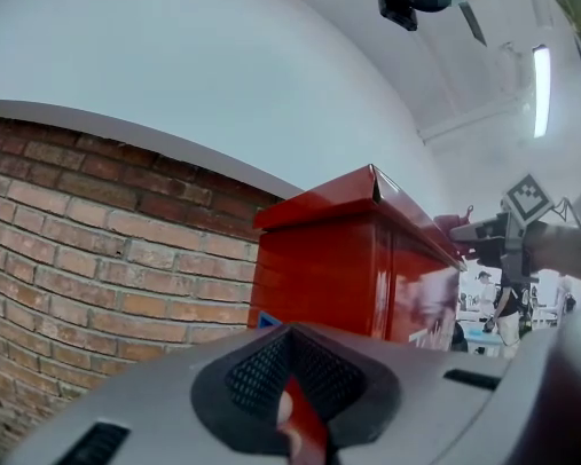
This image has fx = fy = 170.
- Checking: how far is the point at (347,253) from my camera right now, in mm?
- 115 mm
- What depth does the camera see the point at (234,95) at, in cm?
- 32.8 cm
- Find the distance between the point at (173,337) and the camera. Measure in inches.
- 12.9 in
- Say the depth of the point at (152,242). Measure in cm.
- 33.8 cm
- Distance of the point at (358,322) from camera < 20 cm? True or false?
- True
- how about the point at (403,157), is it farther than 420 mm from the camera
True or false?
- True
